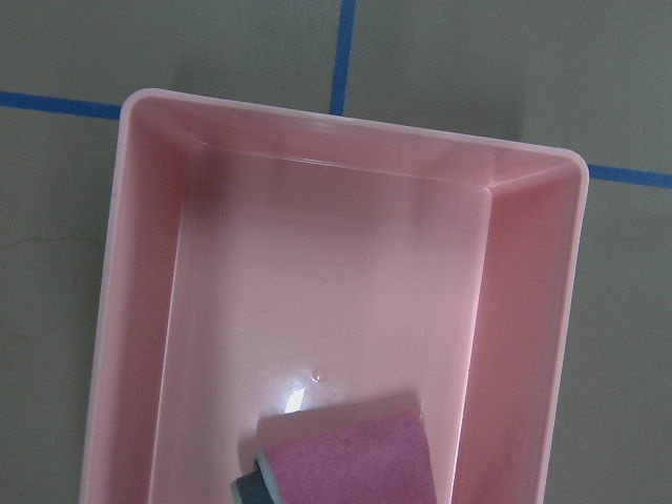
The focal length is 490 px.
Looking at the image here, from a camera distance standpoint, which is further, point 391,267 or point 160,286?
point 391,267

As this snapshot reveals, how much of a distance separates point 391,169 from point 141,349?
0.201m

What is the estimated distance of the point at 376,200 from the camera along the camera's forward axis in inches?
13.84

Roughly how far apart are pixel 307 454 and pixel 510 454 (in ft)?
0.424

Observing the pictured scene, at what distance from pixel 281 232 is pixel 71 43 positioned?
193 mm

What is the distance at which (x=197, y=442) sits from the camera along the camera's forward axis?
1.145 feet

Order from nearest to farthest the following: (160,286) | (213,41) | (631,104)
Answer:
(160,286)
(213,41)
(631,104)

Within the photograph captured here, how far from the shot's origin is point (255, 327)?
34.9cm

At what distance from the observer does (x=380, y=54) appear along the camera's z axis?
34.9 centimetres

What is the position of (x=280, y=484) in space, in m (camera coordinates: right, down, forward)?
(-0.037, 0.152, 0.314)

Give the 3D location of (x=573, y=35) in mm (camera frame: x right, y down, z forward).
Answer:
(176, -160, 360)

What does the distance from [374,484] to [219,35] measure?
32.7cm

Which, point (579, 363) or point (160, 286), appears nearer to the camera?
point (160, 286)

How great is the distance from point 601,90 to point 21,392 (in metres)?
0.475

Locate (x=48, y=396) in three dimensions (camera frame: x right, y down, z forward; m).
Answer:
(-0.204, 0.103, 0.343)

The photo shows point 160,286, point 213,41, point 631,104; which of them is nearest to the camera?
point 160,286

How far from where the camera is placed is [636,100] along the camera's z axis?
36.6cm

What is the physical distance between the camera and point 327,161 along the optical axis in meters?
0.342

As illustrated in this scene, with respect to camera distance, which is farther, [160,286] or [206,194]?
[206,194]

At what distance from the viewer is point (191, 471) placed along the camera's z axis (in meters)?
0.349

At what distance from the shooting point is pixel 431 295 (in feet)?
1.174

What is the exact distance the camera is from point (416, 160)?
0.307 metres

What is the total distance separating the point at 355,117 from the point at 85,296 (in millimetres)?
230
